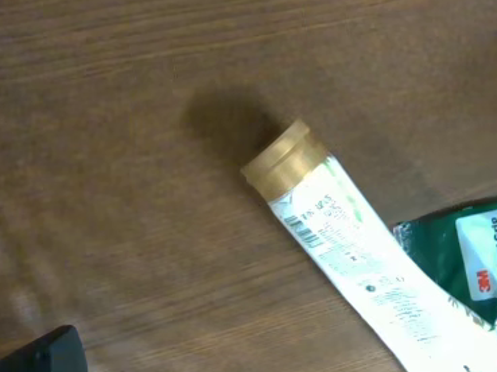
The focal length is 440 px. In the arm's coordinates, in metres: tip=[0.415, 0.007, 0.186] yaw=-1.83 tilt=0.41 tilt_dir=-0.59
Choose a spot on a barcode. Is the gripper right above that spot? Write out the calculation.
Barcode: at (309, 239)
Where the gripper would land: (260, 223)
Offset right in the picture ≈ 0.026 m
Offset up in the picture ≈ -0.004 m
Picture right, in the arm's axes = (cos(yaw), sin(yaw)) = (cos(-1.83), sin(-1.83)) = (-0.256, -0.967)
Picture up, in the arm's axes = (-sin(yaw), cos(yaw)) = (0.967, -0.256)
Move = offset right * picture right + offset up * picture up = 0.026 * (-0.256, -0.967) + (-0.004) * (0.967, -0.256) = (-0.011, -0.024) m
New position = tip + move = (0.415, 0.007) + (-0.011, -0.024) = (0.404, -0.017) m
Distance to move = sqrt((-0.011)^2 + (-0.024)^2) = 0.026 m
Lined up (within 0.02 m)? 0.026 >= 0.02, so no
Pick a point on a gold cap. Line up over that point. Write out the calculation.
Gold cap: at (294, 154)
Where the gripper would land: (260, 223)
Offset right in the picture ≈ 0.016 m
Offset up in the picture ≈ 0.045 m
Picture right, in the arm's axes = (cos(yaw), sin(yaw)) = (cos(-1.83), sin(-1.83)) = (-0.256, -0.967)
Picture up, in the arm's axes = (-sin(yaw), cos(yaw)) = (0.967, -0.256)
Move = offset right * picture right + offset up * picture up = 0.016 * (-0.256, -0.967) + 0.045 * (0.967, -0.256) = (0.039, -0.027) m
New position = tip + move = (0.415, 0.007) + (0.039, -0.027) = (0.454, -0.020) m
Distance to move = sqrt(0.039^2 + (-0.027)^2) = 0.047 m
Lined up already (within 0.02 m)? 0.047 >= 0.02, so no
